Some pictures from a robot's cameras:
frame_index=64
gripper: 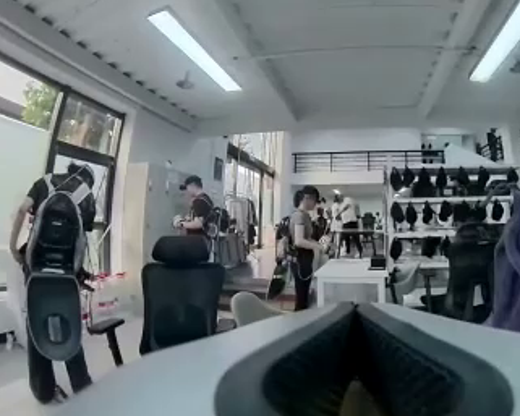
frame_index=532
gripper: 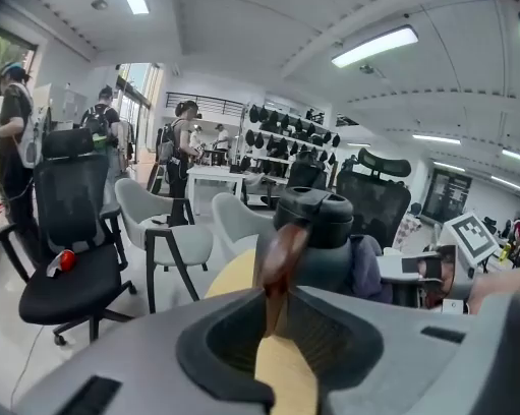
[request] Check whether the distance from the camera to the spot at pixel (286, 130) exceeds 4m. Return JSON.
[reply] {"value": false}
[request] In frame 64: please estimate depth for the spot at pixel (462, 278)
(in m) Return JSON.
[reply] {"value_m": 1.35}
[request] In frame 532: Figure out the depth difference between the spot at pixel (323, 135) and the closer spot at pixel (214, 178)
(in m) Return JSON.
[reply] {"value_m": 1.37}
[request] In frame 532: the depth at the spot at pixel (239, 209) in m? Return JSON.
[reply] {"value_m": 0.83}
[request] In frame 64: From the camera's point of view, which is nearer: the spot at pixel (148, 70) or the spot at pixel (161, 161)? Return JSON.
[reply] {"value": "spot at pixel (148, 70)"}
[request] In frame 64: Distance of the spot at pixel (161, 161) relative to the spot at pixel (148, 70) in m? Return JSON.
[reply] {"value_m": 1.38}
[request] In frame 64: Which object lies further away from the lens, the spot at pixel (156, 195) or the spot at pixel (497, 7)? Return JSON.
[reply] {"value": "spot at pixel (156, 195)"}
